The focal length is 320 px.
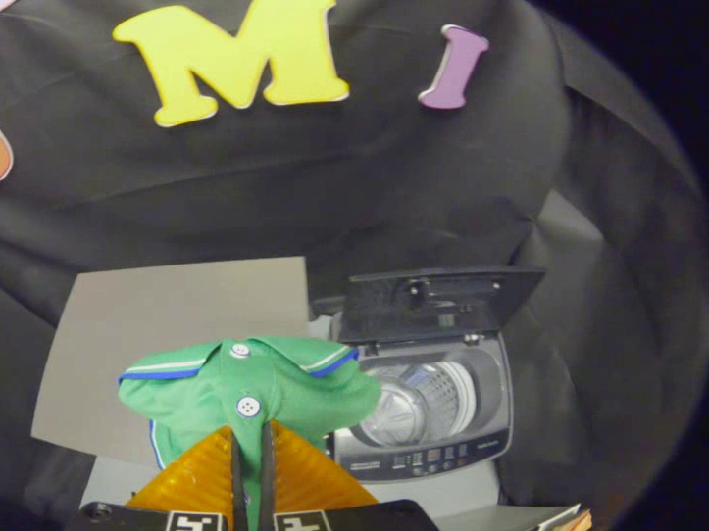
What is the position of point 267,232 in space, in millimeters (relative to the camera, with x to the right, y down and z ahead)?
(-234, -106, 840)

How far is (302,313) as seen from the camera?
37.7cm

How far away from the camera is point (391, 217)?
2.991 ft

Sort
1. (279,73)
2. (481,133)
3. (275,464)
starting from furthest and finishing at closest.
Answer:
(481,133) → (279,73) → (275,464)

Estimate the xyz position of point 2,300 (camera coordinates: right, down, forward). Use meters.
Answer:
(-1.167, 0.088, 0.552)

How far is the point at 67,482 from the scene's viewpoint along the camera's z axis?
61.0 cm

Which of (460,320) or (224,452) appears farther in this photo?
(460,320)

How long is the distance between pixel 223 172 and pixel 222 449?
2.130ft

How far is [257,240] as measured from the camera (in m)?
0.857

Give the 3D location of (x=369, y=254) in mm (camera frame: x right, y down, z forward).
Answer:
(50, -43, 1051)

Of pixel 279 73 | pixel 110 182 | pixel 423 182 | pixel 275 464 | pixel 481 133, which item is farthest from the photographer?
pixel 423 182

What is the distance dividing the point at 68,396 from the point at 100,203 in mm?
540

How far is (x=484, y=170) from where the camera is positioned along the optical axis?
0.786 m

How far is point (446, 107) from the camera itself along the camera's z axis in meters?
0.615

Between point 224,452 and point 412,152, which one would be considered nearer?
point 224,452

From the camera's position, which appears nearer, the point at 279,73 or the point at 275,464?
the point at 275,464

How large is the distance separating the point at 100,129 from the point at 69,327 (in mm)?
440

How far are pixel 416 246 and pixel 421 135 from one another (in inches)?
17.99

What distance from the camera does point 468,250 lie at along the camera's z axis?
3.298 ft

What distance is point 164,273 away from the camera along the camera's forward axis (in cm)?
38.8

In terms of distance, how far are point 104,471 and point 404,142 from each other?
1801 mm

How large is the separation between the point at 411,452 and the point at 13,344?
1322 mm

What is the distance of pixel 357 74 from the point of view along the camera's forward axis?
1.602ft
